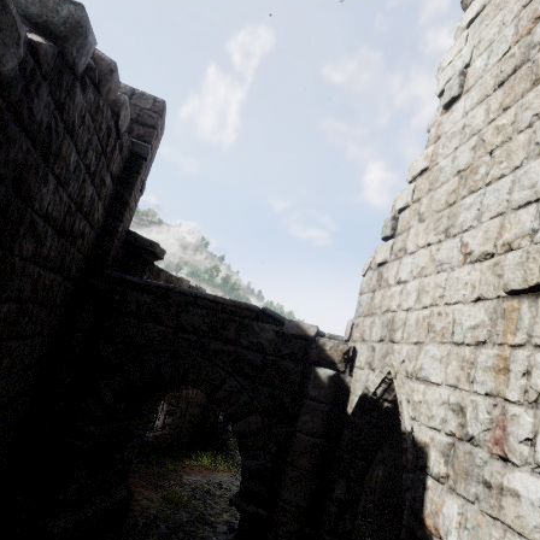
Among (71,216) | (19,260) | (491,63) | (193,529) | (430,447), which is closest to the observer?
(430,447)

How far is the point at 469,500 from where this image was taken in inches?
114

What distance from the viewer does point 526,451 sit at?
2.55m

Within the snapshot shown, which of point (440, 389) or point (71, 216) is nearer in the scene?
point (440, 389)

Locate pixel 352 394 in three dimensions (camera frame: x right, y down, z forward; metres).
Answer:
(1.25, 1.92, 5.76)

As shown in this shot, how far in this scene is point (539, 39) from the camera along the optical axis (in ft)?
13.0

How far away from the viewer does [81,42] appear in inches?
148

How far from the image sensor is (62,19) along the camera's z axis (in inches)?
137

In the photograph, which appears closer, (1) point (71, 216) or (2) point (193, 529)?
(1) point (71, 216)

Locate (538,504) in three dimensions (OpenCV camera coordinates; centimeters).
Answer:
(169, 148, 234)

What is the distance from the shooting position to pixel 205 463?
47.3 ft

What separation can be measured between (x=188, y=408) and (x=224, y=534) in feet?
25.8

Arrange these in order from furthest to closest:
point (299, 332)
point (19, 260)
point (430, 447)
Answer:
point (299, 332), point (19, 260), point (430, 447)

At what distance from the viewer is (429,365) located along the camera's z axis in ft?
13.1

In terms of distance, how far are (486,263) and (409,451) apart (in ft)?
6.50

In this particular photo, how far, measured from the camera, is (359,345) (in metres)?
6.09

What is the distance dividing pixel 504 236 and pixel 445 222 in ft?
3.81

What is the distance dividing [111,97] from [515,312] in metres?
5.31

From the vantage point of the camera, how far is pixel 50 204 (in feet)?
14.4

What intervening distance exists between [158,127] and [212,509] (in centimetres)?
986

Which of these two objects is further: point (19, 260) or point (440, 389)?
point (19, 260)

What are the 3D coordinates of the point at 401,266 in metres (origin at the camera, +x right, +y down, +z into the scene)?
(1.85, -0.02, 5.45)

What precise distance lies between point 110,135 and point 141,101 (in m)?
2.44
